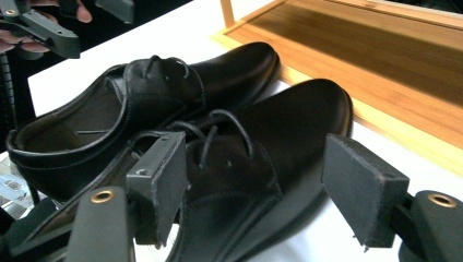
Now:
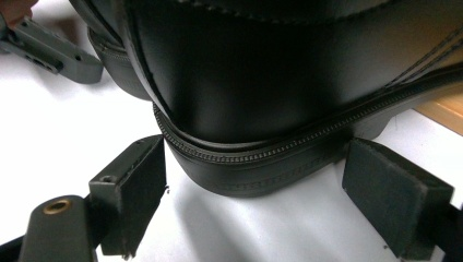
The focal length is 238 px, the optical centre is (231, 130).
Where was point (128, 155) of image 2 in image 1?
on the gripper
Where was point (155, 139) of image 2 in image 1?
on the gripper
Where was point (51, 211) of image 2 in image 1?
on the gripper
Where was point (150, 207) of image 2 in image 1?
on the gripper
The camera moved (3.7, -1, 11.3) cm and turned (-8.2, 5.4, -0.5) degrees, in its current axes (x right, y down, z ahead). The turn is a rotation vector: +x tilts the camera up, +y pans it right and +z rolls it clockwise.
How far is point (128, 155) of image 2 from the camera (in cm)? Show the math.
Same point in image 1: it moves with the camera, so can't triangulate
Depth by eye ≈ 7.3 cm
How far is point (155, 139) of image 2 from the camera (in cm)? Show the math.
Same point in image 1: it moves with the camera, so can't triangulate
Depth by eye ≈ 8.3 cm
